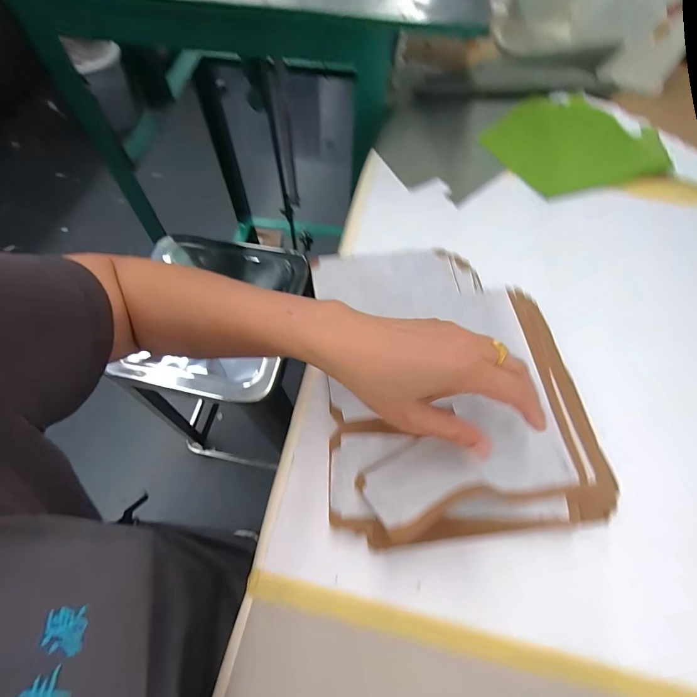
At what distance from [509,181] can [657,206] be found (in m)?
0.17

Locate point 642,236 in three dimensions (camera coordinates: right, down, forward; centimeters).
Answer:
(35.2, -13.4, 45.2)

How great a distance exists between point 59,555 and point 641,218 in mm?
601

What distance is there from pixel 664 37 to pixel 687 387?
18.39 inches

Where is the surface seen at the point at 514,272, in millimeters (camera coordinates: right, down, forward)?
(222, -102, 507)

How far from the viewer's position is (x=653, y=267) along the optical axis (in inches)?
18.08

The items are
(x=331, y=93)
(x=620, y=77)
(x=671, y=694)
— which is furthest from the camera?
(x=331, y=93)

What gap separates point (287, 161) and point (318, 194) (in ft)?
0.60

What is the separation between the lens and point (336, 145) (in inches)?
40.74

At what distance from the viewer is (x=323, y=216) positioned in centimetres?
130.4

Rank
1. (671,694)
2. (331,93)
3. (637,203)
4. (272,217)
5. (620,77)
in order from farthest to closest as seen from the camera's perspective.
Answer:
(272,217) > (331,93) > (620,77) > (637,203) > (671,694)

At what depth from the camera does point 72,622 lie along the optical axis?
0.16 metres

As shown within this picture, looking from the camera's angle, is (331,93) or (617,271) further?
(331,93)

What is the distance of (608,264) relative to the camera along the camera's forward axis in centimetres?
47.5

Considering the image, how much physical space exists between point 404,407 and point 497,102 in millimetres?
514

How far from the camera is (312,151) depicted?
102.0 centimetres

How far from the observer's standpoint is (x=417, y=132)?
1.791 ft

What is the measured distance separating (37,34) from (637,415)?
86.1 centimetres

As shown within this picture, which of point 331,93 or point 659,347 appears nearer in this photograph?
point 659,347

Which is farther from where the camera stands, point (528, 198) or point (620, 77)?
point (620, 77)

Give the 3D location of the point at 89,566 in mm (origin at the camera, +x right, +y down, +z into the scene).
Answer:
(-122, 102, 178)

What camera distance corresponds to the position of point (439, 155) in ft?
1.89

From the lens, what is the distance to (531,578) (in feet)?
1.57
